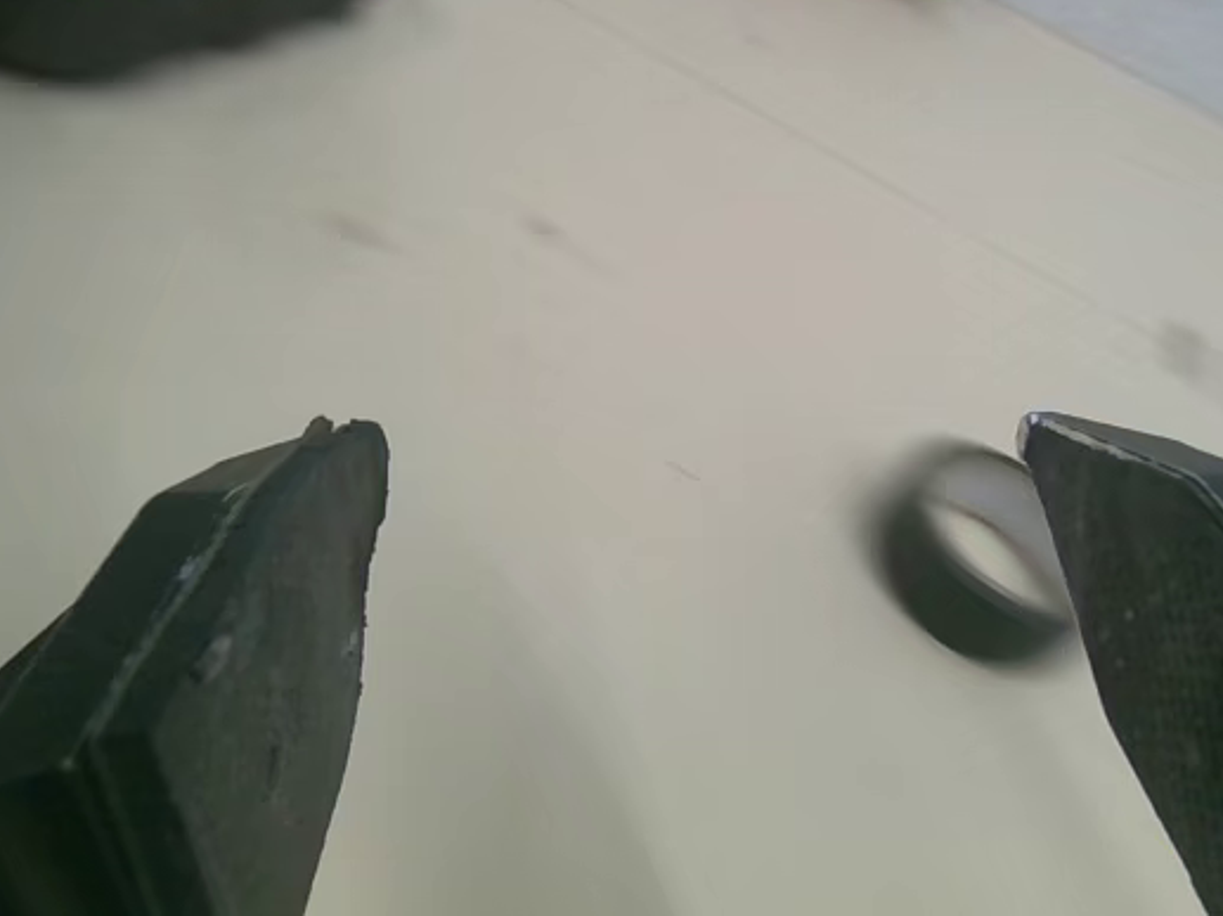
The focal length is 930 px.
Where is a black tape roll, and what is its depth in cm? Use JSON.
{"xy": [966, 609], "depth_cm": 18.3}
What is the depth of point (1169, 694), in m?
0.073
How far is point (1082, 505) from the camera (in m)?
0.088
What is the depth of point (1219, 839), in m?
0.067
